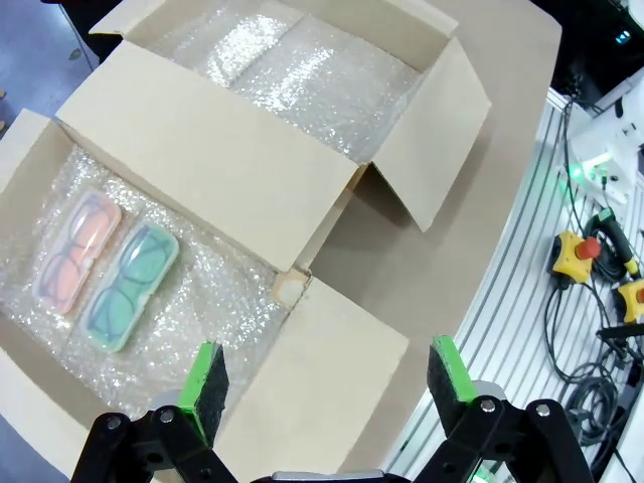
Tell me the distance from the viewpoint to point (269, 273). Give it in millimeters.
Close to 410 mm.
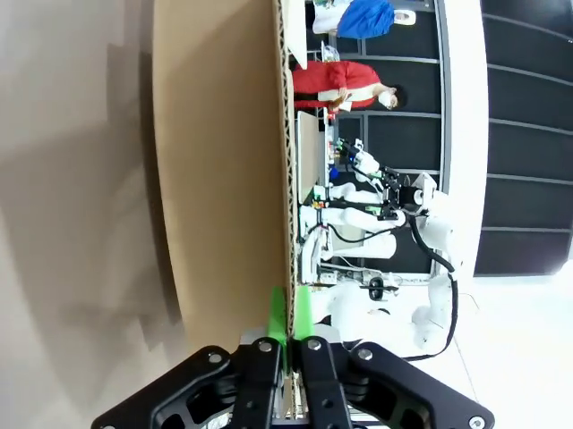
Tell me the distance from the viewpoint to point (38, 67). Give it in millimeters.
Close to 148 mm.
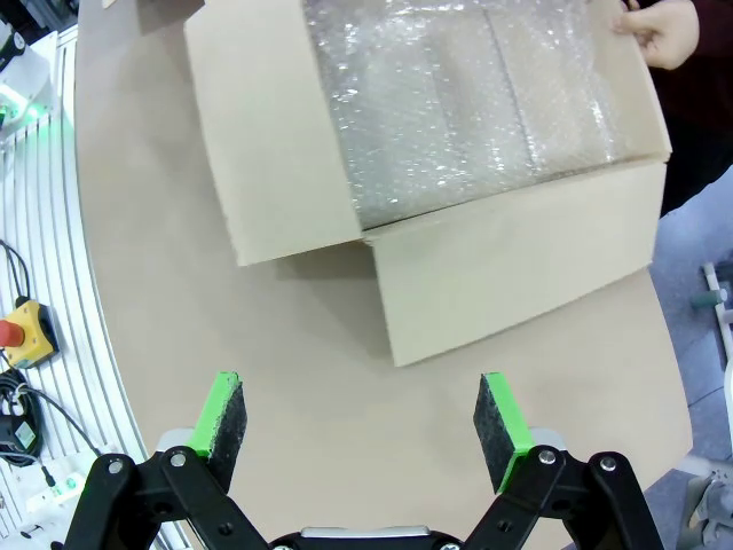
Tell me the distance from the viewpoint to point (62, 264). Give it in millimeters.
Close to 527 mm.
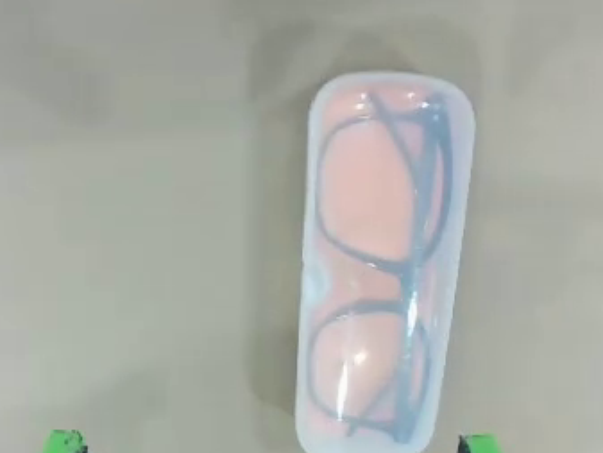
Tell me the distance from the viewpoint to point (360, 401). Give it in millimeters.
Close to 281 mm.
